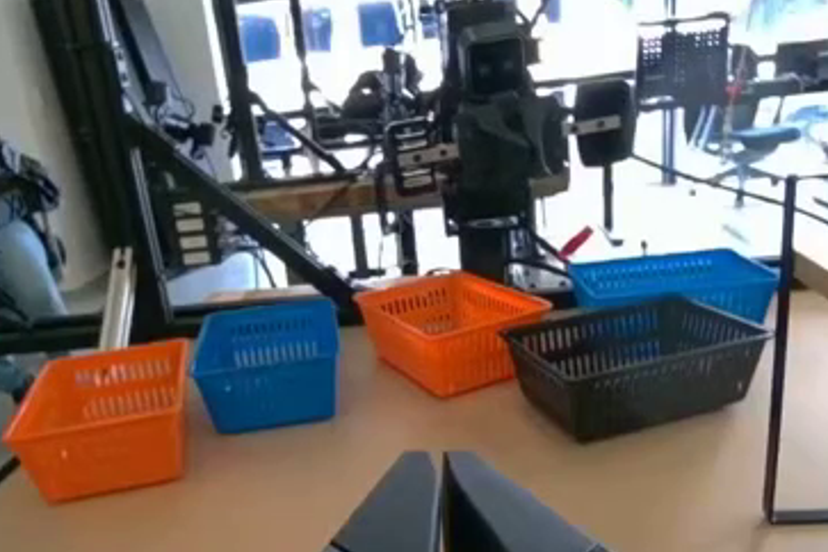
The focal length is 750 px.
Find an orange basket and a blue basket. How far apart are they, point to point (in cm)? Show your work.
Orange basket: pixel (459, 361), depth ≈ 56.7 cm
Blue basket: pixel (286, 382), depth ≈ 54.6 cm
Difference in the image plane ≈ 12.9 cm
Depth difference = 56.7 - 54.6 = 2.1 cm
Distance = sqrt(difference in the image plane^2 + depth difference^2) = sqrt(12.9^2 + 2.1^2) = 13.1 cm
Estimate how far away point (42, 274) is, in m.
0.87
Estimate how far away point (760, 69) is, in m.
3.42
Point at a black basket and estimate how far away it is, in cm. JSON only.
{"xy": [626, 368], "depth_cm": 47.2}
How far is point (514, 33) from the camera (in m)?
0.54
